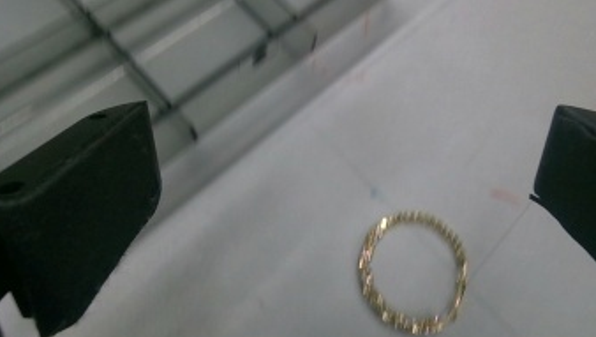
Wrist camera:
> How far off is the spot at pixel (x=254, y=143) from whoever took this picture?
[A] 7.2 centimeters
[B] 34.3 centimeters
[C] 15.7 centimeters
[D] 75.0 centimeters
[C]
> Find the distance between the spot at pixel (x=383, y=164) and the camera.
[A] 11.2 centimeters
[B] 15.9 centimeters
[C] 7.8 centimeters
[B]
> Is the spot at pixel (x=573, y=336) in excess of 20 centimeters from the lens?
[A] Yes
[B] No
[B]
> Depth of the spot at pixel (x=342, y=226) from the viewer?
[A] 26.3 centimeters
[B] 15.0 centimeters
[B]
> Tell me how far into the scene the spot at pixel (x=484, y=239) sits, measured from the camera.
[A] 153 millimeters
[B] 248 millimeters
[A]
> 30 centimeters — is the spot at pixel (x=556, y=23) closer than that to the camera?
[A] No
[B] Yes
[B]
